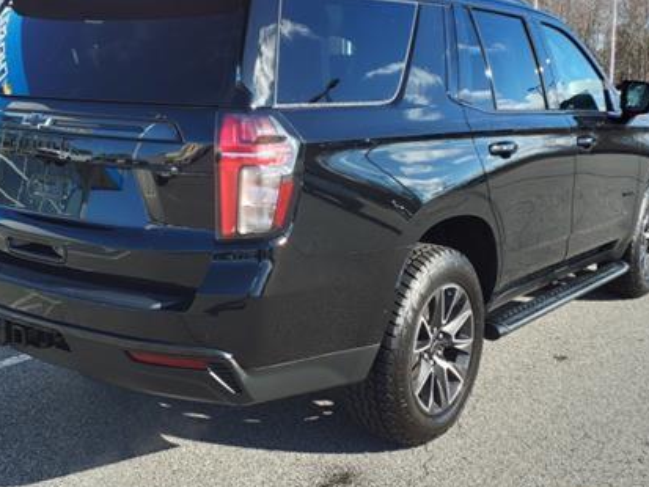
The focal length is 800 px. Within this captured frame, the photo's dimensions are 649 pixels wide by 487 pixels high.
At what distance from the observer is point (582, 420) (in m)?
3.77

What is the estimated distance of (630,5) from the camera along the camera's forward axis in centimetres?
5287

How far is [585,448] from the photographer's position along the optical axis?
347cm

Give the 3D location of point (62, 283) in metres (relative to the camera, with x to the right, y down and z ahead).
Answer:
(-0.95, 0.15, 2.86)

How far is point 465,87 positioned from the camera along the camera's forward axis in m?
3.68

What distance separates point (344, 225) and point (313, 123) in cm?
38

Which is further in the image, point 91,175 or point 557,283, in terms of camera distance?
point 557,283

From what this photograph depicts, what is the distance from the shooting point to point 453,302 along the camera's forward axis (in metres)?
3.50

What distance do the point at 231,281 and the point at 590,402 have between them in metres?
2.22

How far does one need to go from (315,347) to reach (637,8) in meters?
56.1

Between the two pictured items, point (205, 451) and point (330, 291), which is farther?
point (205, 451)

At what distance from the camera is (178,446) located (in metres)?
3.42

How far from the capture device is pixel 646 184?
572 cm

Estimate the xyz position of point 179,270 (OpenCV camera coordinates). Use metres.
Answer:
(-0.48, 0.09, 2.64)

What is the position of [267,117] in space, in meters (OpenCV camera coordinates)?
(-0.19, -0.42, 2.63)

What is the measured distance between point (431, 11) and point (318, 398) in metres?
1.92

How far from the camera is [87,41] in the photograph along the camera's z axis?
120 inches

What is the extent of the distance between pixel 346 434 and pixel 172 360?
1.18 meters

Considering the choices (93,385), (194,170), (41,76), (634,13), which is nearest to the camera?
(194,170)

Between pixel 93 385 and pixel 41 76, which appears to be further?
pixel 93 385

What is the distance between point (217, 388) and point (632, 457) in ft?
6.02

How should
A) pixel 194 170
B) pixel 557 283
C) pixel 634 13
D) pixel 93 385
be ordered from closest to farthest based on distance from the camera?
pixel 194 170 < pixel 93 385 < pixel 557 283 < pixel 634 13

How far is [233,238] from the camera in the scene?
2.60 m
